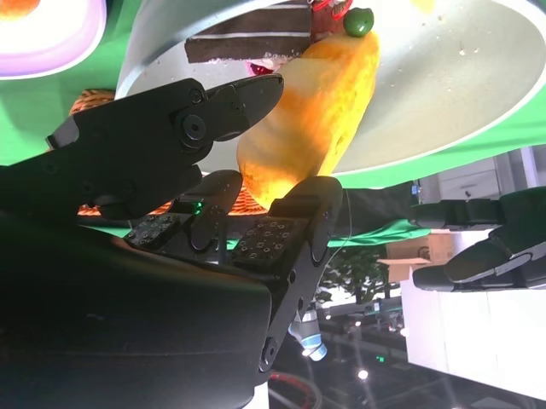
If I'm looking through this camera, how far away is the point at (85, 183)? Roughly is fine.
7 cm.
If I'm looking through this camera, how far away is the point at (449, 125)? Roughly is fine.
22 cm.
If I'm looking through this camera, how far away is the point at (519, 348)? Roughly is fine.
199 cm.
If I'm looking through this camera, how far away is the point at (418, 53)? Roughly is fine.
21 cm.
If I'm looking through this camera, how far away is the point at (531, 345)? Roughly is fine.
194 cm.
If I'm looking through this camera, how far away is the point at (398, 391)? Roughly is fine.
446 cm.
